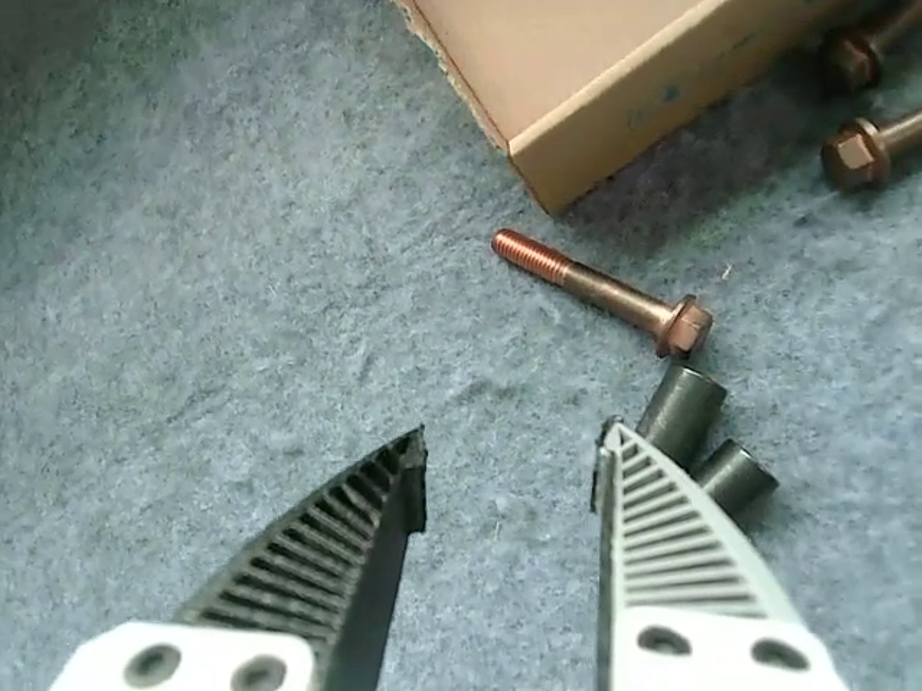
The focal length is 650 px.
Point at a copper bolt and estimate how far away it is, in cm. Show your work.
Location: (598, 294)
Opposite edges: (521, 268), (704, 337)
Size in pixels = √((704 − 521)² + (337 − 268)²) = 196 px
True size ≈ 6.4 cm
Depth = focal length × true size / size in pixels = 650 × 6.4 / 196 = 21.2 cm
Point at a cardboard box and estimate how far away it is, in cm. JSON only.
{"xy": [620, 87], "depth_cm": 16.5}
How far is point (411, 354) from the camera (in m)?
0.233
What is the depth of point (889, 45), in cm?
18.2
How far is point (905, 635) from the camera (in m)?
0.171
